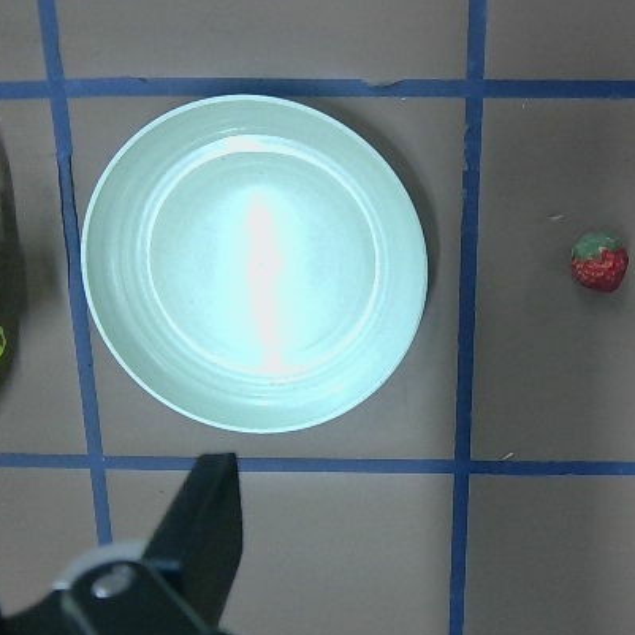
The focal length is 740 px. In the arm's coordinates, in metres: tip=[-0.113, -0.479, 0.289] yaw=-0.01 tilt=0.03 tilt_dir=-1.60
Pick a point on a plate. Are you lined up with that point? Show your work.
Plate: at (255, 247)
Going straight down, the gripper lands at: (436, 236)
Offset right in the picture ~ -0.107 m
Offset up in the picture ~ -0.004 m
Picture right, in the arm's axes = (cos(yaw), sin(yaw)) = (cos(-0.01), sin(-0.01)) = (1.000, -0.010)
Picture up, in the arm's axes = (-sin(yaw), cos(yaw)) = (0.010, 1.000)
Move = offset right * picture right + offset up * picture up = -0.107 * (1.000, -0.010) + (-0.004) * (0.010, 1.000) = (-0.107, -0.003) m
New position = tip + move = (-0.113, -0.479) + (-0.107, -0.003) = (-0.220, -0.482) m
Distance to move = sqrt((-0.107)**2 + (-0.003)**2) = 0.107 m
Lined up (within 0.02 m)? 0.107 >= 0.02, so no
